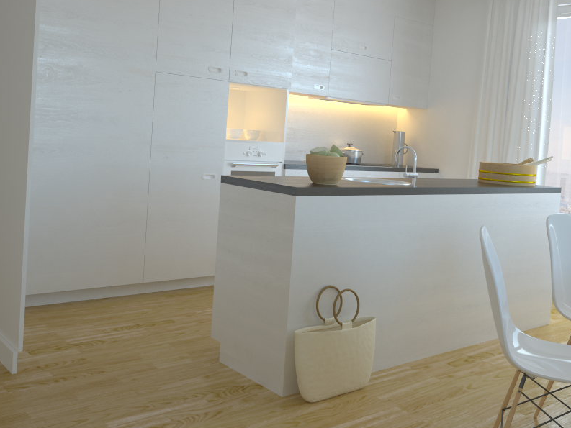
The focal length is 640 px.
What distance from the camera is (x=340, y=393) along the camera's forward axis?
9.83ft

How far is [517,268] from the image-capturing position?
4117 mm

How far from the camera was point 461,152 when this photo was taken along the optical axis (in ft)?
20.3

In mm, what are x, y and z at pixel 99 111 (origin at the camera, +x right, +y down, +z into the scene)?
(-1196, -656, 4058)

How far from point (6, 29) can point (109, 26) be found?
37.8 inches

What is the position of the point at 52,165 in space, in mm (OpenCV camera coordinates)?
(-1432, -298, 3924)

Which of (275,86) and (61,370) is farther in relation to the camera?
(275,86)

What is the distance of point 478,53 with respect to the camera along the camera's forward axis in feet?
19.6

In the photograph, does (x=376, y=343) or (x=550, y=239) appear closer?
(x=550, y=239)

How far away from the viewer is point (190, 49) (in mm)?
4412

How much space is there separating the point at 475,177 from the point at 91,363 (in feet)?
13.3

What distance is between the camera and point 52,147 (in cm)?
391

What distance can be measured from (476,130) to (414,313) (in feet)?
9.82

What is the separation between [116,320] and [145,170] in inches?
40.6

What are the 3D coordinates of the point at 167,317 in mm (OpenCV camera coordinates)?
(-732, 640, 4025)

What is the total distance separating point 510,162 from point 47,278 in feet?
12.9

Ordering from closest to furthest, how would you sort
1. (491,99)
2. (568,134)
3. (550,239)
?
(550,239), (568,134), (491,99)

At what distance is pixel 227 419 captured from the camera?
2691 millimetres

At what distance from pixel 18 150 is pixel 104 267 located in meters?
1.41

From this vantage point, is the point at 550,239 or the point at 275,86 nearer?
the point at 550,239

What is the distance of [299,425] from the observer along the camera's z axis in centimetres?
268

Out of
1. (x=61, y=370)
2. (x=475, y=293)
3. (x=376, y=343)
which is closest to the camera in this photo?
(x=61, y=370)

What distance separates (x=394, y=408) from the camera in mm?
2905
